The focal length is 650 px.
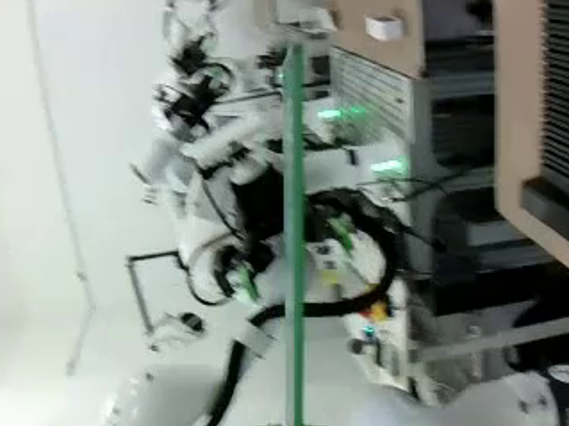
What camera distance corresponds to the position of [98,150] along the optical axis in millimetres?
4976

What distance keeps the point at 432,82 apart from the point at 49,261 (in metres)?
4.31

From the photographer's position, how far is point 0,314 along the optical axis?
17.138 ft

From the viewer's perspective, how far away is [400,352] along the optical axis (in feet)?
6.50

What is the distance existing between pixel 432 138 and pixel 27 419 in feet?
11.21

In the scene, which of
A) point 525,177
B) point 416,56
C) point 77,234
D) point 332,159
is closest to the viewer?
point 525,177

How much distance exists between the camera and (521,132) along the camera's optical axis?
0.74m

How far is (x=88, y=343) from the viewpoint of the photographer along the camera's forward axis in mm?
4929

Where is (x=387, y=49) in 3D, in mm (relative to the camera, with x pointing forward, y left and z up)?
(1782, -293, 470)

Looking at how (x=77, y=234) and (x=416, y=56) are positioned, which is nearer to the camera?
(x=416, y=56)

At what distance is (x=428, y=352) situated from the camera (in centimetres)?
201.8

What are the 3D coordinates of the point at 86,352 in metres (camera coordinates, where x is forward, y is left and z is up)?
(4.816, 1.559, -1.075)

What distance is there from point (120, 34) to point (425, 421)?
4542 mm

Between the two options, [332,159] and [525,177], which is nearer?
[525,177]

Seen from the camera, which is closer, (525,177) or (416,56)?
(525,177)

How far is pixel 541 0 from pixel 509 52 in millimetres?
109

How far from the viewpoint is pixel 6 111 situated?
4.70 meters

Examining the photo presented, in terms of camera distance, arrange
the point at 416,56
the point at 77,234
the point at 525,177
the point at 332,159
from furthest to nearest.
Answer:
the point at 77,234 > the point at 332,159 > the point at 416,56 > the point at 525,177

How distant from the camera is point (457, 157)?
1896 mm

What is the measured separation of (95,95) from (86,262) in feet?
4.66

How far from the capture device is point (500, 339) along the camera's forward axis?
80.14 inches

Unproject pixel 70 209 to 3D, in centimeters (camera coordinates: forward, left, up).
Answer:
(508.7, 174.9, 5.1)

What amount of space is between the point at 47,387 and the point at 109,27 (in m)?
2.74
